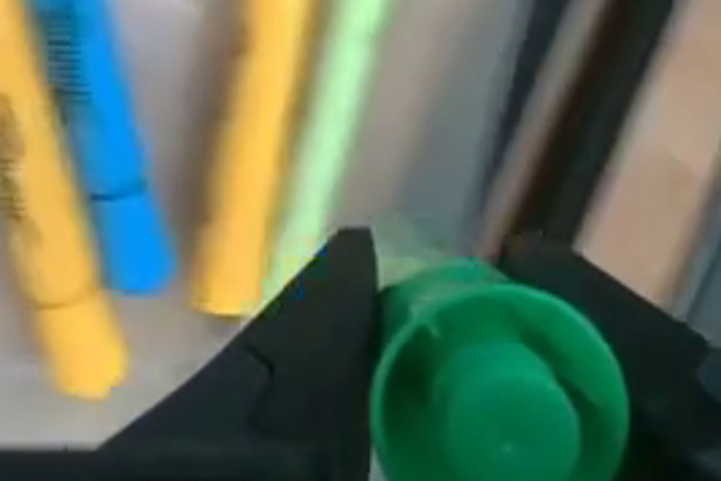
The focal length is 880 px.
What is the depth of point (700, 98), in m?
0.382
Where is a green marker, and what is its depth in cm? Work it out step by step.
Position in the image: (498, 390)
Endpoints: (374, 388), (628, 423)
Size in pixels = sqrt((628 - 374)**2 + (423 - 388)**2) = 256 px
Actual size ~ 2.0 cm
Distance from the camera = focal length * actual size / size in pixels = 880 * 2.0 / 256 = 6.9 cm
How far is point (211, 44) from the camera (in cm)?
22.8
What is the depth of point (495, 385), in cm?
6.7
